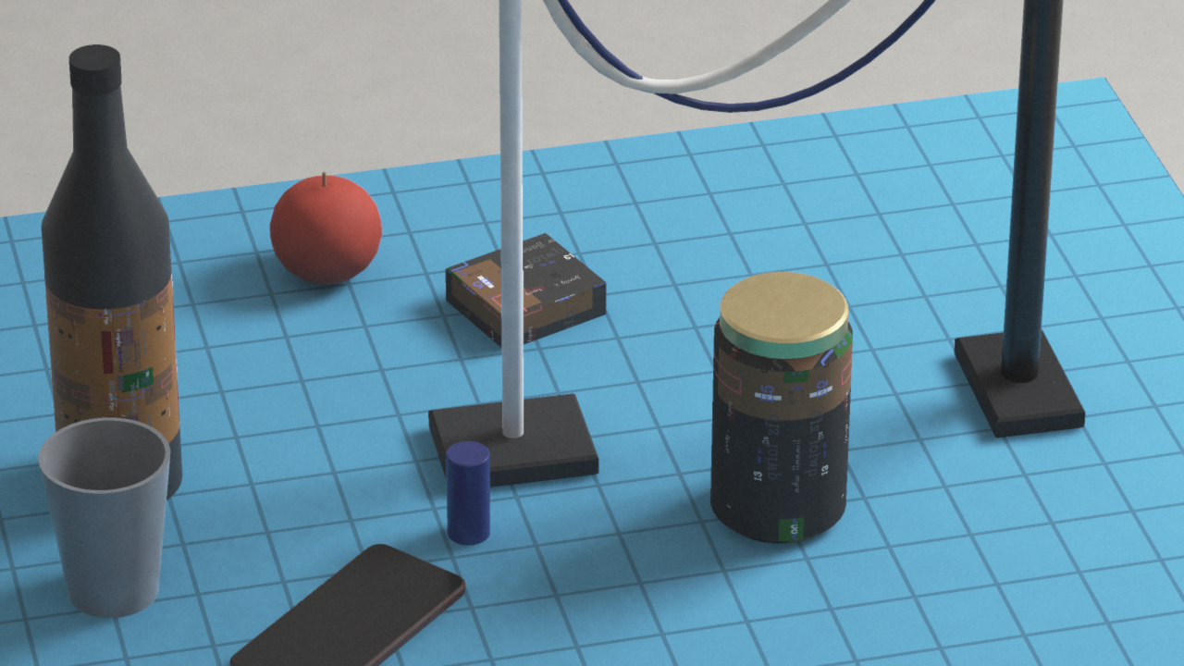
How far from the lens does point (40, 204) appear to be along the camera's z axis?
196.23 inches

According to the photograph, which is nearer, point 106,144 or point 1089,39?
point 106,144

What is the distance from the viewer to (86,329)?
2.849 meters

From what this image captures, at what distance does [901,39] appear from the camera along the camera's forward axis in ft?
17.309

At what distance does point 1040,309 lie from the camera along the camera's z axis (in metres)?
2.993

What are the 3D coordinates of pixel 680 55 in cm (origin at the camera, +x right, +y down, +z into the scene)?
(9.7, -30.4, 524.4)

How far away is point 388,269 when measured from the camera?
10.342 feet

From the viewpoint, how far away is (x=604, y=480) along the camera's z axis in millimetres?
2954

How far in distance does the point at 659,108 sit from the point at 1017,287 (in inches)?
86.20

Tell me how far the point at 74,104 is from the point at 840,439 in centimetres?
49.9

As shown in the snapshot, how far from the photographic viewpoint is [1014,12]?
209.69 inches

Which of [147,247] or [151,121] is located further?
[151,121]

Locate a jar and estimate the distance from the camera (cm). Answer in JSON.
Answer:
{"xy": [781, 407], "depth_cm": 283.7}

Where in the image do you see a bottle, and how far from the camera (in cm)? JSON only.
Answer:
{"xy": [109, 271], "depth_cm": 282.5}

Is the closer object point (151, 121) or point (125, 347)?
point (125, 347)

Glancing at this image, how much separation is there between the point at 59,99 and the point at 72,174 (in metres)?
2.365

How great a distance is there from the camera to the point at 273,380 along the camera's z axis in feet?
9.986

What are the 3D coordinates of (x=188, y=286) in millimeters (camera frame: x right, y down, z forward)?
(-265, -31, 3135)

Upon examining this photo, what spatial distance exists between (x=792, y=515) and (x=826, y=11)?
11.98 inches
